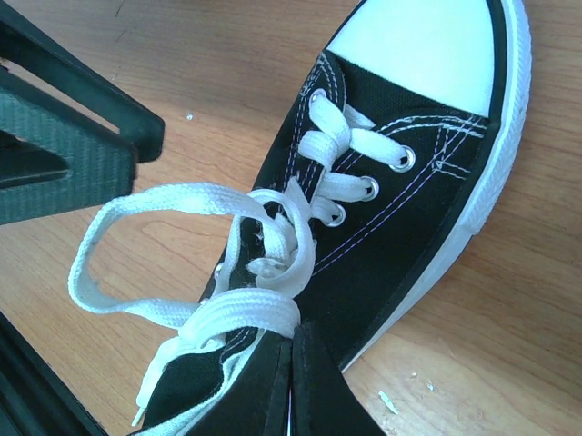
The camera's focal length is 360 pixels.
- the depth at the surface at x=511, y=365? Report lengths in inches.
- Roughly 5.2 inches from the viewpoint.
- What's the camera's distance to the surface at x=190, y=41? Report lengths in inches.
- Looks like 9.2 inches.
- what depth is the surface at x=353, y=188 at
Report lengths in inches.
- 5.0 inches or so.
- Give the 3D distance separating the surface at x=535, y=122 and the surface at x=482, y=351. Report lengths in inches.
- roughly 3.6 inches
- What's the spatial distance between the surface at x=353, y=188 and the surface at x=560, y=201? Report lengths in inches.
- Around 3.1 inches, point to point.
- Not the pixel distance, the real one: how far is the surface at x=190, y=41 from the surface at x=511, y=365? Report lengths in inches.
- It comes to 9.8 inches.
